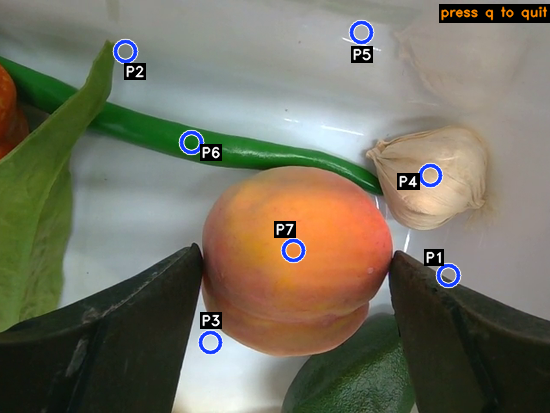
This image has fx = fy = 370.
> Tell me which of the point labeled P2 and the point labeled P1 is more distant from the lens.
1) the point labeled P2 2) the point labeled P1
2) the point labeled P1
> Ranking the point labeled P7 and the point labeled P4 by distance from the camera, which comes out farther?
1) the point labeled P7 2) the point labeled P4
2) the point labeled P4
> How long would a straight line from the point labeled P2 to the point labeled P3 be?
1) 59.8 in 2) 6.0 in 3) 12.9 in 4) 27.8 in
2) 6.0 in
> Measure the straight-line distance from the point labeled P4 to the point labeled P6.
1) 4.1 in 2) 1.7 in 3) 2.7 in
1) 4.1 in
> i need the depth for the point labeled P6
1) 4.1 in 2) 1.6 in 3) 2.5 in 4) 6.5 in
4) 6.5 in
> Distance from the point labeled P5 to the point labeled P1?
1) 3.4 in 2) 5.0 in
2) 5.0 in
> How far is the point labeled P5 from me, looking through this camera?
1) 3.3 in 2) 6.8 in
2) 6.8 in
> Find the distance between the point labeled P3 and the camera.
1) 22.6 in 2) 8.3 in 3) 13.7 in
2) 8.3 in
